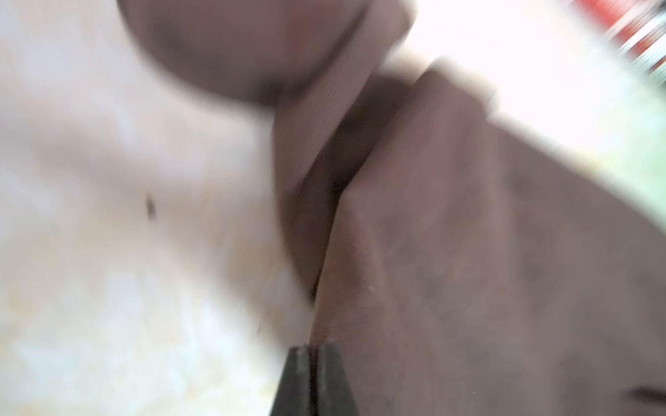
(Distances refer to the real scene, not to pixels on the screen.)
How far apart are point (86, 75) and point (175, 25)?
0.177ft

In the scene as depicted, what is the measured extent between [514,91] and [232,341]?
30.5 cm

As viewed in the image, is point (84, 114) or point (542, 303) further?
point (542, 303)

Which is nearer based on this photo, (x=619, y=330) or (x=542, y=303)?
(x=542, y=303)

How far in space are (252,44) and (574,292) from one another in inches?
10.93

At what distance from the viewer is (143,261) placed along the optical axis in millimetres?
154

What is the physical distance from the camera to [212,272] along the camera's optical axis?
0.548 feet

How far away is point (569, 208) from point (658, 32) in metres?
0.355

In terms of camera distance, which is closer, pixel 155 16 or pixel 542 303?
pixel 155 16

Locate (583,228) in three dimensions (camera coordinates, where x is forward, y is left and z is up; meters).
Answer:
(0.282, -0.206, -0.015)

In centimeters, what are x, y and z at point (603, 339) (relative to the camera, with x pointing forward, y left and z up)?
(25.4, -19.5, -8.8)

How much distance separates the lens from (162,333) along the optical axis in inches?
6.05

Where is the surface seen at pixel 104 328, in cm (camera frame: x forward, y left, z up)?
(14.4, 10.5, -5.1)

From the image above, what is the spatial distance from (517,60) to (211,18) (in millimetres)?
284

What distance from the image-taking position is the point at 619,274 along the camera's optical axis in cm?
28.1

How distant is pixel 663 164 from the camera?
1.320ft

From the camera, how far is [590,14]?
0.433m

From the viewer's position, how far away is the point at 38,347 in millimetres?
132

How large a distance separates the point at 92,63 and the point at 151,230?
0.087 metres

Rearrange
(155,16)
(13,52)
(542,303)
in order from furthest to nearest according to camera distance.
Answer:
(542,303)
(155,16)
(13,52)

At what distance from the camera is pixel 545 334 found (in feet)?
0.751

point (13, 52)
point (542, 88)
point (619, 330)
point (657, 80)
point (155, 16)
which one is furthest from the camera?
point (657, 80)

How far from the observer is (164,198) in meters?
0.161
